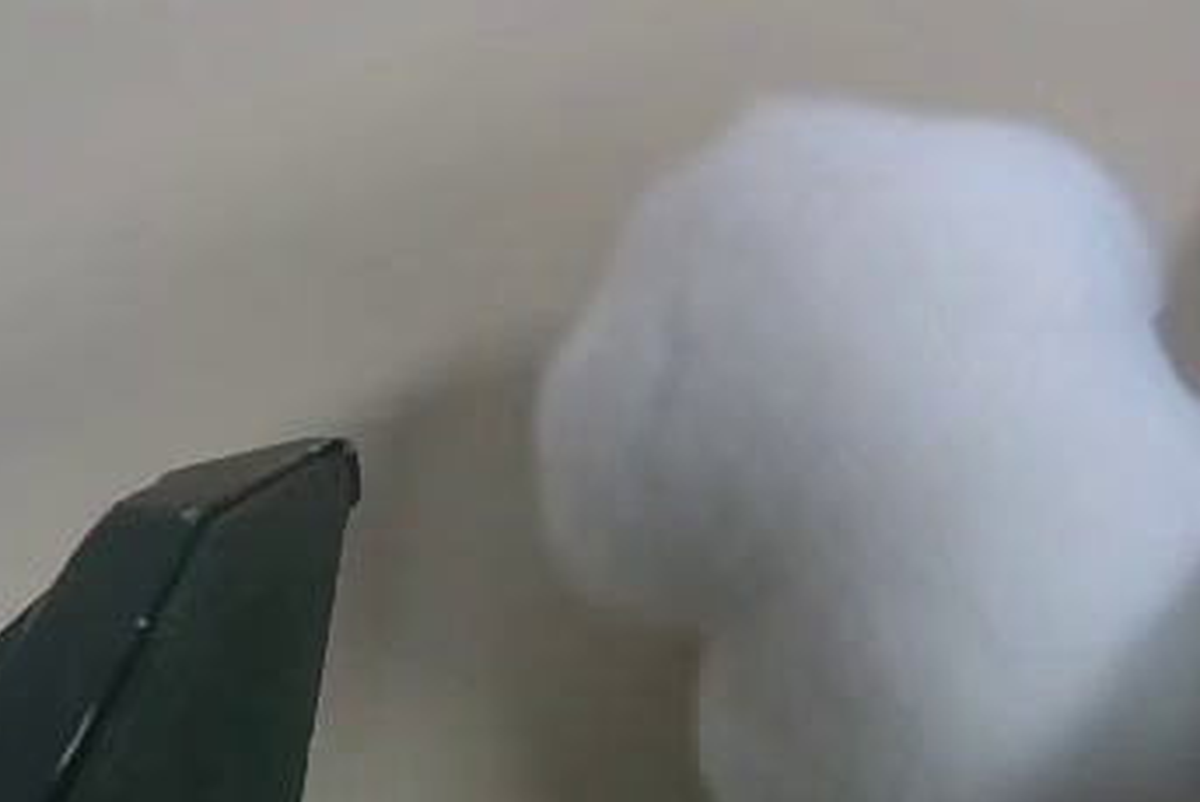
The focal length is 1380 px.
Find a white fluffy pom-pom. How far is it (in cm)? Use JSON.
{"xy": [928, 576], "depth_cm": 9.1}
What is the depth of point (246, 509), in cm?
8.1
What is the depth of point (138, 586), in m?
0.070
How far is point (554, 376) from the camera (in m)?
0.107
